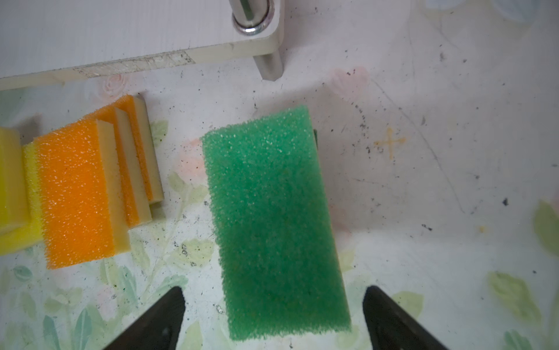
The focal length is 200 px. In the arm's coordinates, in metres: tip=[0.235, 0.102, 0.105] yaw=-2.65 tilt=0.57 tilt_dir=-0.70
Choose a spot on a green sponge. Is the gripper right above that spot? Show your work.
Green sponge: at (284, 292)
Spot straight below the gripper: (282, 274)
Error right in the picture ≈ 0.002 m
Error up in the picture ≈ -0.010 m
Picture right, in the arm's axes = (cos(yaw), sin(yaw)) = (cos(-2.65), sin(-2.65)) = (-0.882, -0.472)
Picture up, in the arm's axes = (-sin(yaw), cos(yaw)) = (0.472, -0.882)
Move = error right · picture right + error up · picture up = 0.002 · (-0.882, -0.472) + (-0.010) · (0.472, -0.882) = (-0.006, 0.008) m
Goal = tip + move = (0.235, 0.102) + (-0.006, 0.008) = (0.229, 0.110) m
Length of the move = √((-0.006)² + 0.008²) = 0.010 m
Lined up (within 0.02 m)? 0.010 < 0.02, so yes
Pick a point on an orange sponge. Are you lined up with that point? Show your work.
Orange sponge: at (82, 204)
Spot straight below the gripper: (282, 274)
Error right in the picture ≈ -0.174 m
Error up in the picture ≈ 0.040 m
Picture right, in the arm's axes = (cos(yaw), sin(yaw)) = (cos(-2.65), sin(-2.65)) = (-0.882, -0.472)
Picture up, in the arm's axes = (-sin(yaw), cos(yaw)) = (0.472, -0.882)
Move = error right · picture right + error up · picture up = -0.174 · (-0.882, -0.472) + 0.040 · (0.472, -0.882) = (0.172, 0.047) m
Goal = tip + move = (0.235, 0.102) + (0.172, 0.047) = (0.407, 0.149) m
Length of the move = √(0.172² + 0.047²) = 0.178 m
Lined up (within 0.02 m)? 0.178 ≥ 0.02, so no
